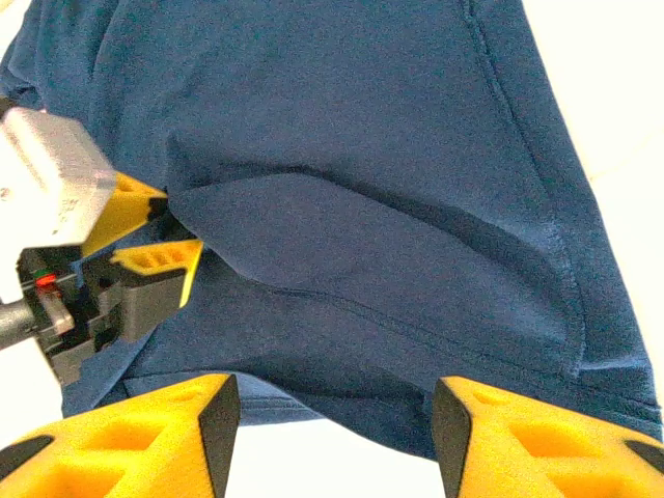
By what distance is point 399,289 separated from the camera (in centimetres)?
21.2

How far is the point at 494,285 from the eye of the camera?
0.619 ft

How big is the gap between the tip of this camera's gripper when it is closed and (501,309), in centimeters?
12.0

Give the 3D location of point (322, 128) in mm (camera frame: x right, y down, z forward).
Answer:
(-5, -74, 250)

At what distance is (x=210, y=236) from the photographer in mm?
247

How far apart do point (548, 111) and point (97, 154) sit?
198 millimetres

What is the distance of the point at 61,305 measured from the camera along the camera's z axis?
185 millimetres

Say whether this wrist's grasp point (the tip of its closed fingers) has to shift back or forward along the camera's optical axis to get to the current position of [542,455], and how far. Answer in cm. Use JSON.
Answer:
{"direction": "back", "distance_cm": 2.2}

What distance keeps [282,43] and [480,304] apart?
0.211 meters

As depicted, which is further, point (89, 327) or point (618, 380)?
point (89, 327)

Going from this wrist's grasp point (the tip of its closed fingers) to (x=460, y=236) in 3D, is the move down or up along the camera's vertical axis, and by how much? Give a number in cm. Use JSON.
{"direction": "up", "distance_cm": 4.0}

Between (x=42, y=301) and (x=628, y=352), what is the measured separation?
251 mm

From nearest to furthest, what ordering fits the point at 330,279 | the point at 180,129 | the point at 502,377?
the point at 502,377, the point at 330,279, the point at 180,129

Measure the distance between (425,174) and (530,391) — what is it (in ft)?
0.372

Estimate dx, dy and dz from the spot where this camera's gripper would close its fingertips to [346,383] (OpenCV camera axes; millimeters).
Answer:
(7, 39, 127)

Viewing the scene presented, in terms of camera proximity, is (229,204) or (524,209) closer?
(524,209)

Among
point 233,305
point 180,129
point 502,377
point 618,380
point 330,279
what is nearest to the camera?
point 618,380

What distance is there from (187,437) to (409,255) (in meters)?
0.163

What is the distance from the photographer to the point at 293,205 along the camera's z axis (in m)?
0.238

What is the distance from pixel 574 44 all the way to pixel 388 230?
0.395 feet

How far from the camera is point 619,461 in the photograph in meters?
0.059

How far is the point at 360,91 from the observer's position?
9.38 inches

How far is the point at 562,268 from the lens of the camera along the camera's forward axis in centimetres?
17.5

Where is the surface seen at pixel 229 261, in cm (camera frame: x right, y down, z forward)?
(-5.9, 0.8, 24.2)

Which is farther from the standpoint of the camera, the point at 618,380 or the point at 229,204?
the point at 229,204

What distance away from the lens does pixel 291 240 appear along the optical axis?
237 mm

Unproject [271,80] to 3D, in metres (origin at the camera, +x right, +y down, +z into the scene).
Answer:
(-0.040, -0.114, 0.275)
